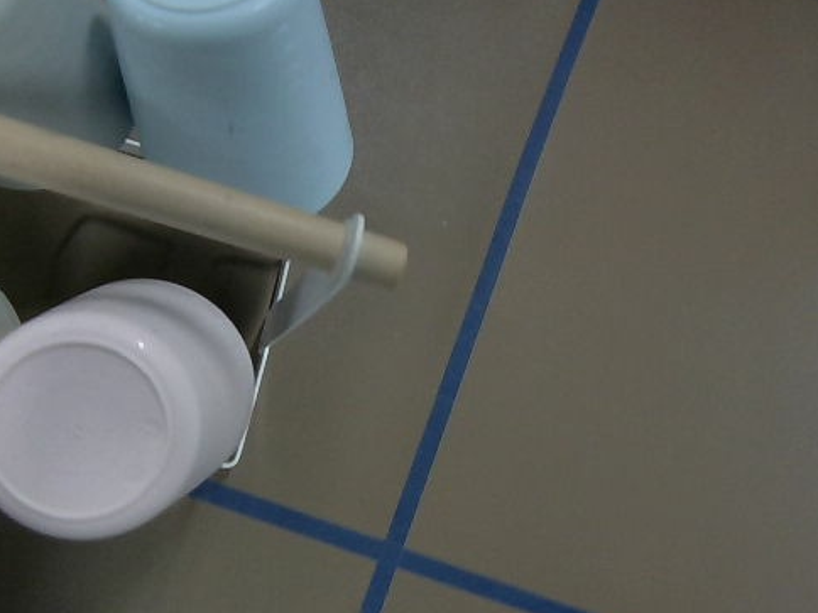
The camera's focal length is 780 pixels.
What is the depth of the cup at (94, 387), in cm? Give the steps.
Physical span ~ 5.5 cm
Edges: (44, 313), (171, 500)
Span in the image = sqrt((171 - 44)**2 + (500 - 313)**2) = 226 px
Depth = focal length * physical span / span in the image = 780 * 5.5 / 226 = 19.0 cm
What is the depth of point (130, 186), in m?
0.183
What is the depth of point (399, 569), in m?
0.372
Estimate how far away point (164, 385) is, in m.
0.191
